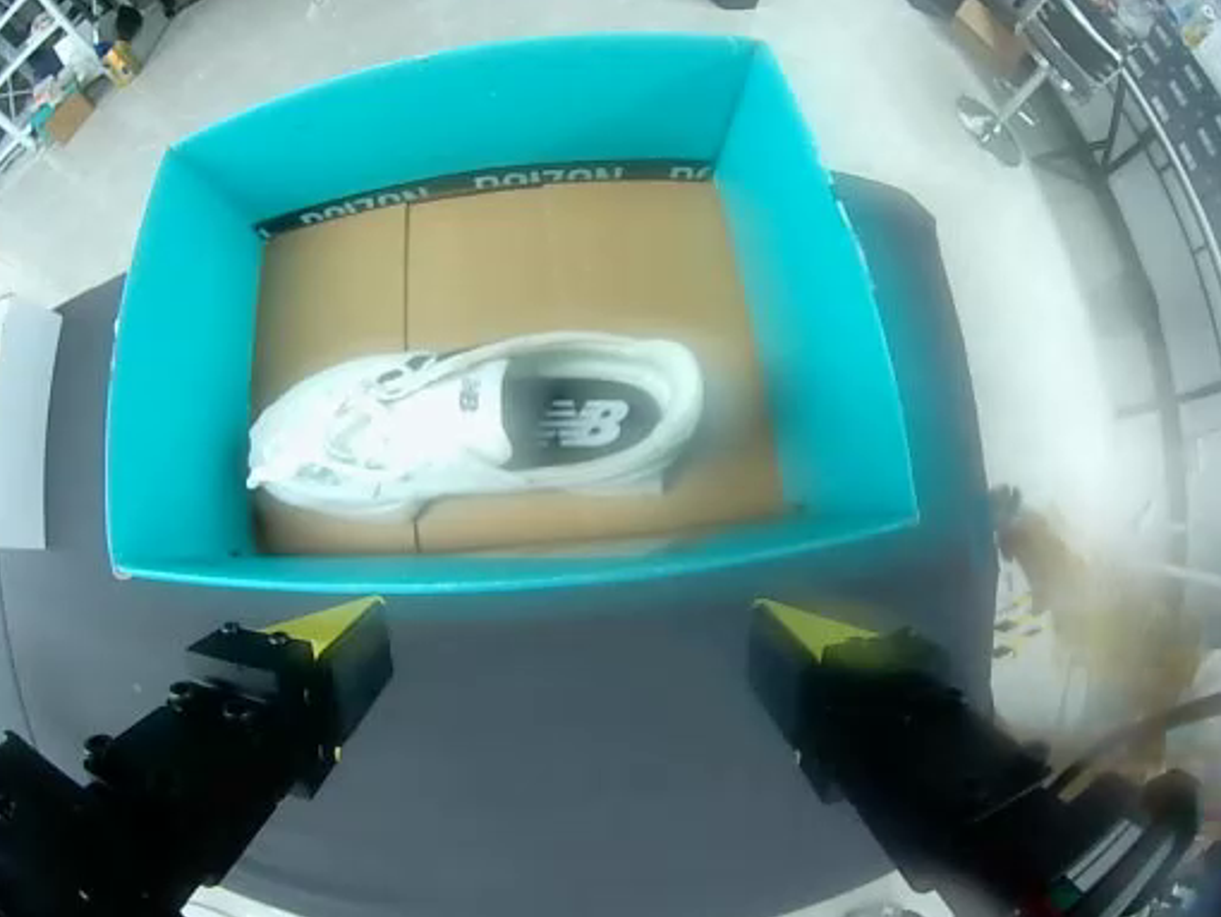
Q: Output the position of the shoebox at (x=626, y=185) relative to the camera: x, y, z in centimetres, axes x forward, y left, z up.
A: [36.6, -3.9, 18.9]
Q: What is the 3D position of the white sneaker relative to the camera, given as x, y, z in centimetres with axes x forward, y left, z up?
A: [25.0, 10.1, -0.6]
